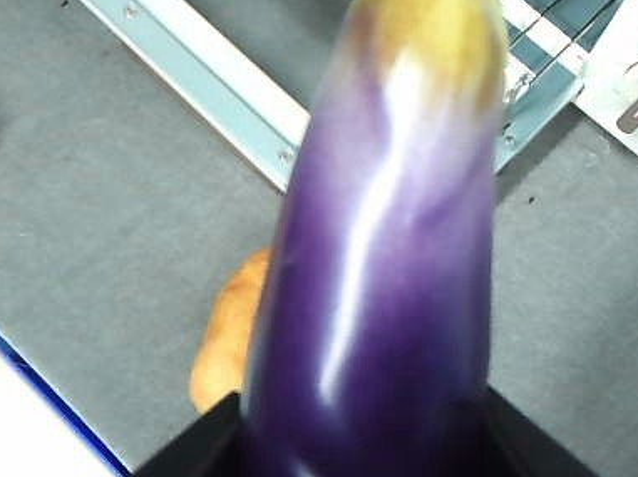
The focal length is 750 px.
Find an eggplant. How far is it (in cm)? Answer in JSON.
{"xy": [365, 385], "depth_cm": 8.8}
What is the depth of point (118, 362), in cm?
38.9
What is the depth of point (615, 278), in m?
0.424
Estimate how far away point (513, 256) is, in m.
0.424
